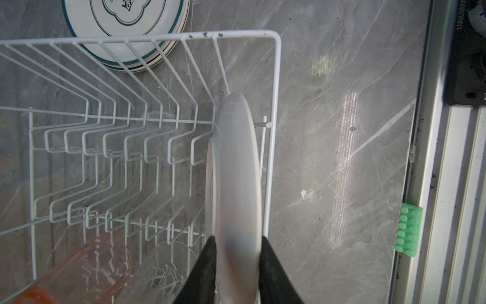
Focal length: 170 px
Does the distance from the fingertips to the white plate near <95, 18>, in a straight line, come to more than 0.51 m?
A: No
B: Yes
A: No
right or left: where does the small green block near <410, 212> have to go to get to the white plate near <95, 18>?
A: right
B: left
B: left
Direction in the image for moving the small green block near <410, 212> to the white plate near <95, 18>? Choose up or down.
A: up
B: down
A: up
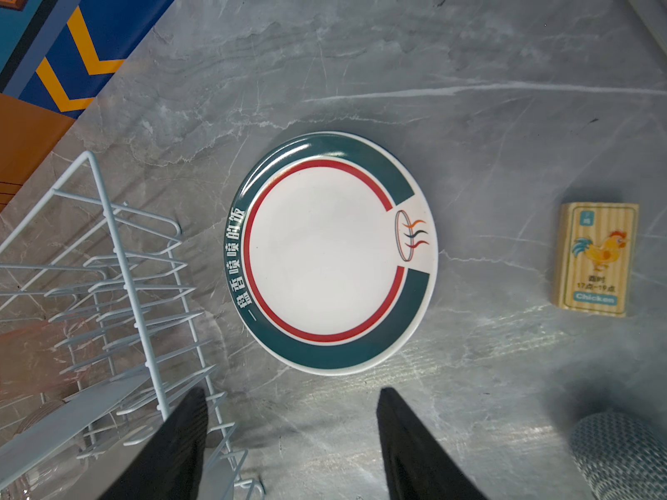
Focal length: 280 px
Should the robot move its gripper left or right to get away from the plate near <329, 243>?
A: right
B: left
B: left
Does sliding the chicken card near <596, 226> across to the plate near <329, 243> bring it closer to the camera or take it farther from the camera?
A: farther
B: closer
A: farther
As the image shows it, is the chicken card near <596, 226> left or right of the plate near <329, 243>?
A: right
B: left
A: right
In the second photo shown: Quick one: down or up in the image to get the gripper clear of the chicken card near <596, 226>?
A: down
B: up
A: down
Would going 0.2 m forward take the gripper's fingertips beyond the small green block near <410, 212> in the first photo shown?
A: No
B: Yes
B: Yes
